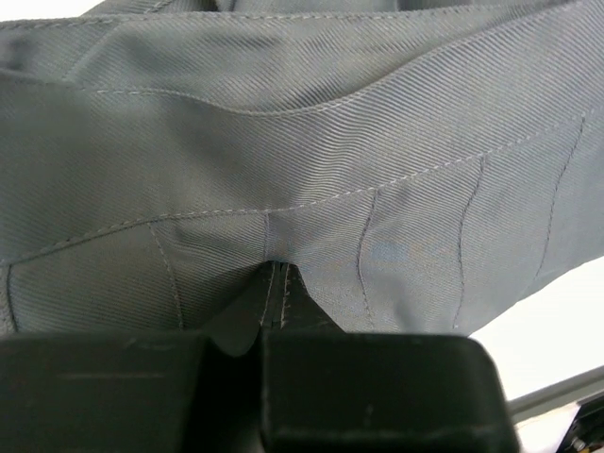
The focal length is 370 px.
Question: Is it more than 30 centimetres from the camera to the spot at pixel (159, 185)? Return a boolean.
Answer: false

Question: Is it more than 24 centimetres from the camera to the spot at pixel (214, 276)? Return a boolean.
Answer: false

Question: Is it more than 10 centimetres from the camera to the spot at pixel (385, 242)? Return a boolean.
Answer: true

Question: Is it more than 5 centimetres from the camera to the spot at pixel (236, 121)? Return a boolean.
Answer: true

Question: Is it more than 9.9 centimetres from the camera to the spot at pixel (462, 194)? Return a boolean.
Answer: true

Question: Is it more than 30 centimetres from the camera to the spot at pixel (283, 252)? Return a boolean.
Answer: false

